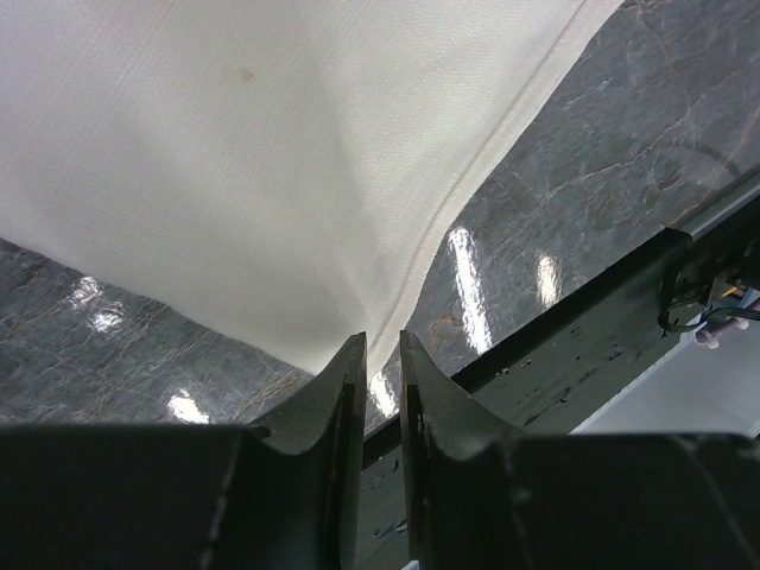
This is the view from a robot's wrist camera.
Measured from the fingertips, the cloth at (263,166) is 3 inches away.
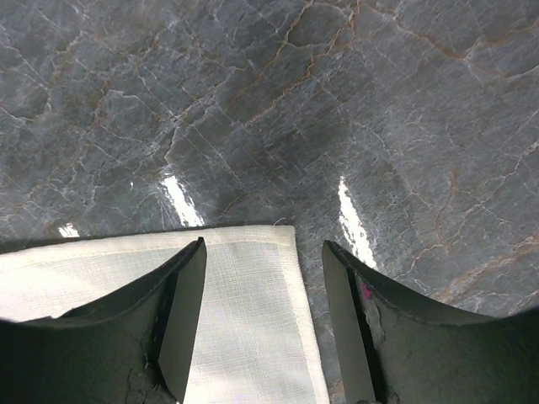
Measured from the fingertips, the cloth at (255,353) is 3 inches away.
